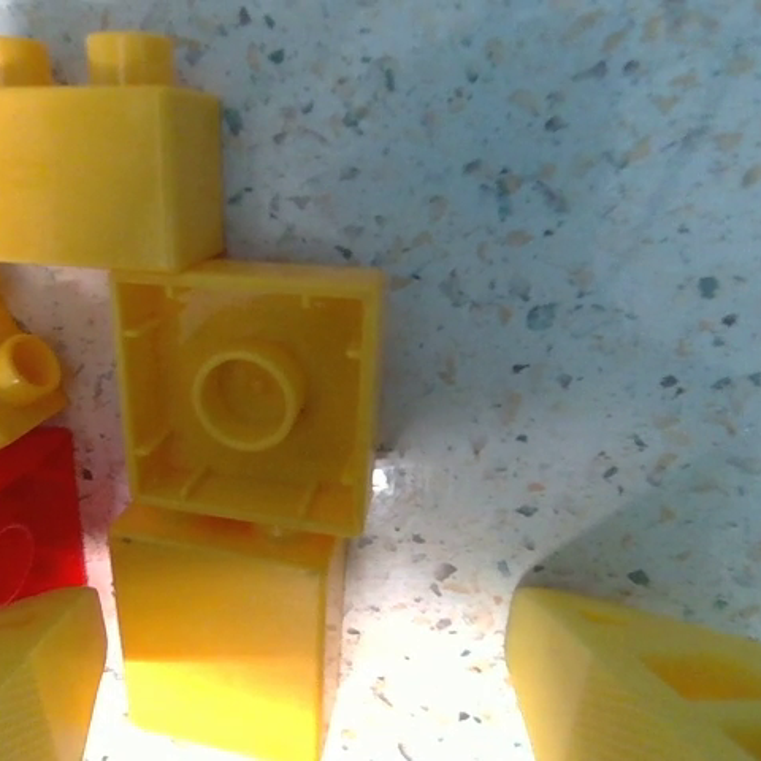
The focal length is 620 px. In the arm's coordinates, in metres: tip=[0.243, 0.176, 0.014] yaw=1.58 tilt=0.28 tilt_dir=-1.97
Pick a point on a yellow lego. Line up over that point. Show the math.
Yellow lego: at (100, 173)
Going straight down, the gripper lands at: (304, 617)
Gap right in the image ≈ -0.019 m
Gap up in the image ≈ 0.063 m
Image right, in the arm's axes = (cos(yaw), sin(yaw)) = (cos(1.58), sin(1.58)) = (-0.009, 1.000)
Image up, in the arm's axes = (-sin(yaw), cos(yaw)) = (-1.000, -0.009)
Move = gap right · image right + gap up · image up = -0.019 · (-0.009, 1.000) + 0.063 · (-1.000, -0.009) = (-0.063, -0.020) m
Goal = tip + move = (0.243, 0.176) + (-0.063, -0.020) = (0.180, 0.156) m
Length of the move = √((-0.063)² + (-0.020)²) = 0.066 m
Already lined up (within 0.02 m)? 0.066 ≥ 0.02, so no
